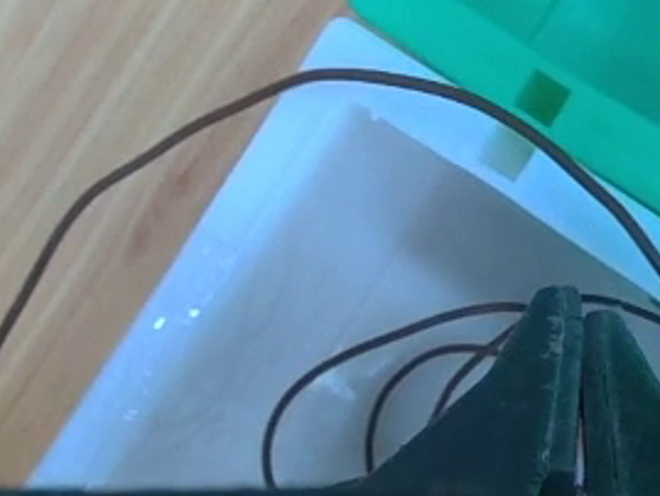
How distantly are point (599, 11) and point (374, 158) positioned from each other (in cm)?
7.8

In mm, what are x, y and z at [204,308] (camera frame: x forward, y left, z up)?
(176, 18, -9)

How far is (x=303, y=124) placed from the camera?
16.9cm

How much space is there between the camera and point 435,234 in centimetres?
22.3

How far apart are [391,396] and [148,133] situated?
8.5cm

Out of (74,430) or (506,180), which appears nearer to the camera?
(506,180)

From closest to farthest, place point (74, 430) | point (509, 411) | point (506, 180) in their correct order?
point (509, 411)
point (506, 180)
point (74, 430)

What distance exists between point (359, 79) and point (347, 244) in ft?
0.168

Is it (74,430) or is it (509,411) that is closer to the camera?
(509,411)

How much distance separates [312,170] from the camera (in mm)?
171

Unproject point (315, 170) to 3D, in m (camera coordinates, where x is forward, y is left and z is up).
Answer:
(0.171, 0.001, 0.012)

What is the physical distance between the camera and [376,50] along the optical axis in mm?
165

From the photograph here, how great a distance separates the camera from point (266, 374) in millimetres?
217

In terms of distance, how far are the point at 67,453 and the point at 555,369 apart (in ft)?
0.314

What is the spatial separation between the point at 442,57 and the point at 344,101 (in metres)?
0.017

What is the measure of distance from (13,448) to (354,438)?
8.3cm

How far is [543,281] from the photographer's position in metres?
0.225

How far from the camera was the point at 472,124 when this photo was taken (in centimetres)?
15.9

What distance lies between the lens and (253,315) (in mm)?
193

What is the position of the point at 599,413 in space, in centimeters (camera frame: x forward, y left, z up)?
(9.8, -2.5, -1.6)

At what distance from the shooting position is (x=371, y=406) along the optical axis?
0.234 m

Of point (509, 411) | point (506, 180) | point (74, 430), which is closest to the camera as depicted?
point (509, 411)
